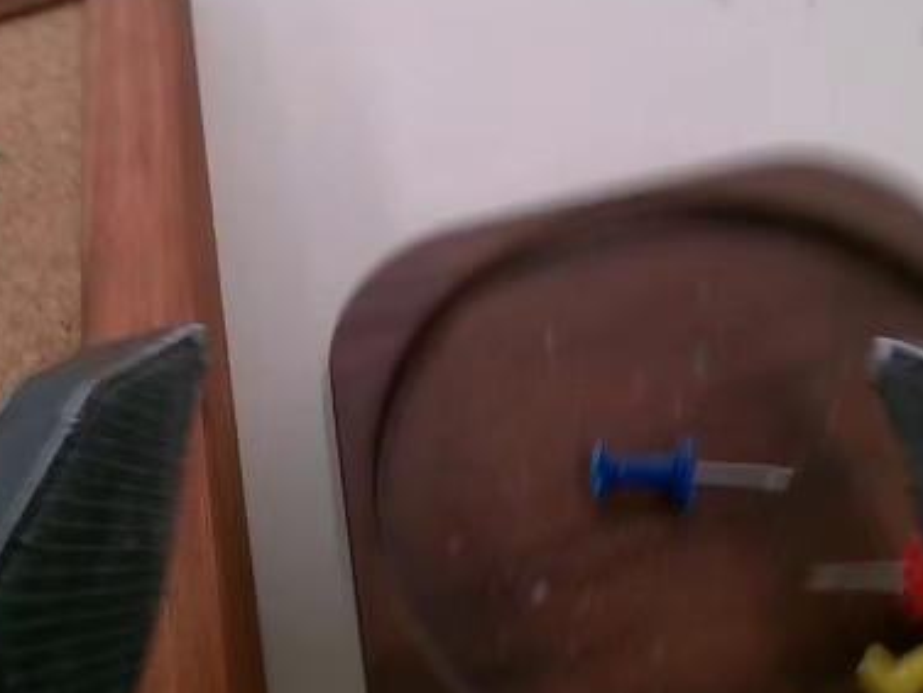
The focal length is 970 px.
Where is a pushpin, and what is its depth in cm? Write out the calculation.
Pixel: (669, 473)
Edges: (591, 475), (792, 475)
Size in pixels = 792 − 591 = 201 px
Real size ≈ 2.6 cm
Distance from the camera = focal length × real size / size in pixels = 970 × 2.6 / 201 = 12.5 cm
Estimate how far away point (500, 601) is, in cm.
12.3
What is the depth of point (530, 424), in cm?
13.8
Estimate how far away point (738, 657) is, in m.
0.115
